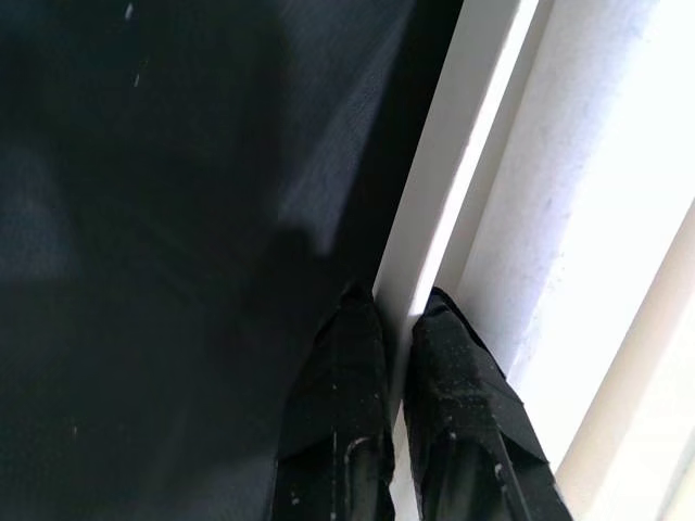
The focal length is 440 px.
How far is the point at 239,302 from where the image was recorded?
12.5 centimetres

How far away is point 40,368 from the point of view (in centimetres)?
12.1

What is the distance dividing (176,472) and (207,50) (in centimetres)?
12.4

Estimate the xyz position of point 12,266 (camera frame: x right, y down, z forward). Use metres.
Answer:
(-0.088, 0.002, 0.112)

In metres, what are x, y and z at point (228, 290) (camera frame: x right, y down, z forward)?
(-0.035, 0.009, 0.124)

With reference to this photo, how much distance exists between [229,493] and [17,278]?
3.55 inches

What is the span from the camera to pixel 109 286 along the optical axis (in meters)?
0.118

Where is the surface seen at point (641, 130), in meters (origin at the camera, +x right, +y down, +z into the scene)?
(0.055, -0.024, 0.082)

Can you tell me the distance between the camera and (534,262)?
0.086 m

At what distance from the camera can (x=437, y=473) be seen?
0.063 m

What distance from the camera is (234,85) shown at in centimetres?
11.0

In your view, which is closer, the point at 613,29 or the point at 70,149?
the point at 613,29

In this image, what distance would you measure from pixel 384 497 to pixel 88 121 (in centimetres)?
10.6

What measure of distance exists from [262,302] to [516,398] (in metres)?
0.078

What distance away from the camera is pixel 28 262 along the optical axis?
0.113 meters

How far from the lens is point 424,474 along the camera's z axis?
0.217ft

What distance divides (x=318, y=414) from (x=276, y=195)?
7.0 cm

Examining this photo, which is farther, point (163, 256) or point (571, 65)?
point (163, 256)

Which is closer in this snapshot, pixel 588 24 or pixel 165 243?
pixel 588 24

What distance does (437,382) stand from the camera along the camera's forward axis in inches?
2.65
